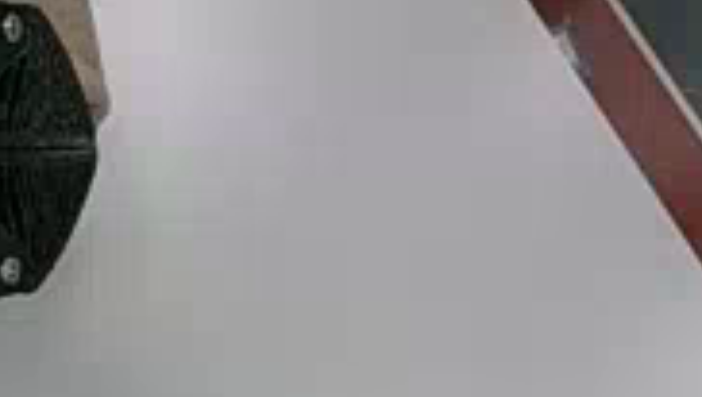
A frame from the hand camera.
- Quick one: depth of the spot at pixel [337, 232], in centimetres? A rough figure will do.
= 37
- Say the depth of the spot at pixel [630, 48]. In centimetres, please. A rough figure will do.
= 305
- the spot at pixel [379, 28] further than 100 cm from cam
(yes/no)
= no
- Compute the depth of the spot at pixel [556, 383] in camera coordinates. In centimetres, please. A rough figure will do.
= 40
